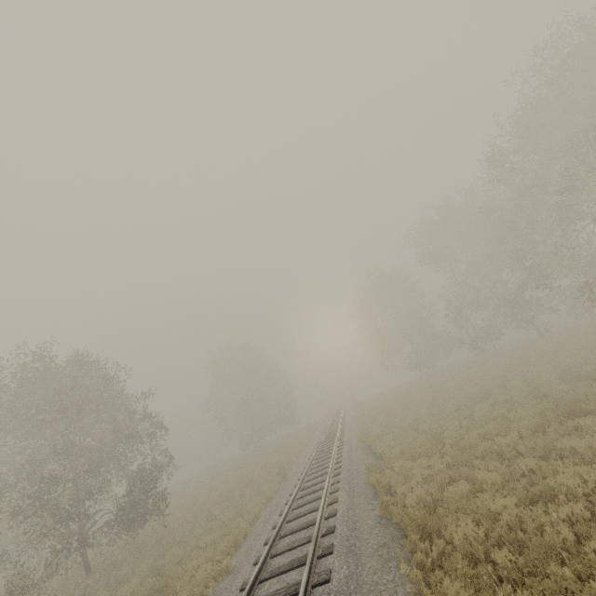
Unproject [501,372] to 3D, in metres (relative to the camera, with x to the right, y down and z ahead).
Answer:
(14.85, 5.40, 21.75)

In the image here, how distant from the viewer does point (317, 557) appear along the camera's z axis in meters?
7.22

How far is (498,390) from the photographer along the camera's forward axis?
16.9 m

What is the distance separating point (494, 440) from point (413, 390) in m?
25.0

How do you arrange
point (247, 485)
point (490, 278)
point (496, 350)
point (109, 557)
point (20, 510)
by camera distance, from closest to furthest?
1. point (20, 510)
2. point (109, 557)
3. point (247, 485)
4. point (490, 278)
5. point (496, 350)

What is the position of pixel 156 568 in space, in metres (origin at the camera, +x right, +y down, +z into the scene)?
(-5.70, 10.93, 12.04)

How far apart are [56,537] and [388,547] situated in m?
14.8

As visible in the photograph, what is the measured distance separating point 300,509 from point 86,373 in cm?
1450

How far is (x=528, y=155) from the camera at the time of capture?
22062mm

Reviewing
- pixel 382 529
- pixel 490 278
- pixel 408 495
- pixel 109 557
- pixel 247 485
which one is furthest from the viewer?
pixel 490 278

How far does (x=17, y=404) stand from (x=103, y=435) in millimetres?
5313

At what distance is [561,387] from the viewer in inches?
501

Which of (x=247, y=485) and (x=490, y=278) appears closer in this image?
(x=247, y=485)

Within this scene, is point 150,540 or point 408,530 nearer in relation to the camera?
point 408,530

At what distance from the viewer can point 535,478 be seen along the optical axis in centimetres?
721

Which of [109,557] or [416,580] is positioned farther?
[109,557]

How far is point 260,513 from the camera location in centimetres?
1381

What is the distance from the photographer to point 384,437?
18.3 m

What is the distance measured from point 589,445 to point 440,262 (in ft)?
95.8

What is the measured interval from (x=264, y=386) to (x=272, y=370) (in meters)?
3.00

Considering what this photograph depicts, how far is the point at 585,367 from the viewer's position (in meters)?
13.8
